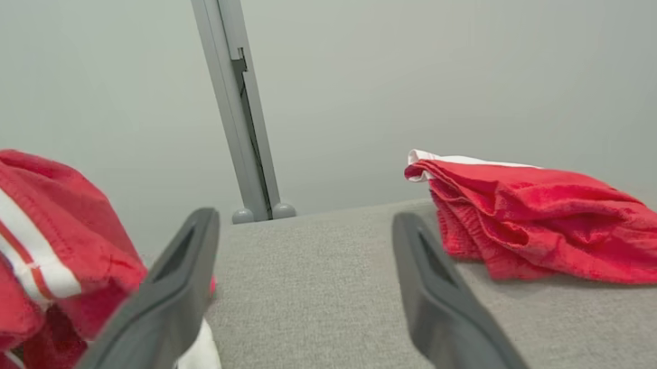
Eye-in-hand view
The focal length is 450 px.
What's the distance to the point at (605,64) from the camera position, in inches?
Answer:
25.2 inches.
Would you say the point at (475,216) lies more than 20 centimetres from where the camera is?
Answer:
Yes.
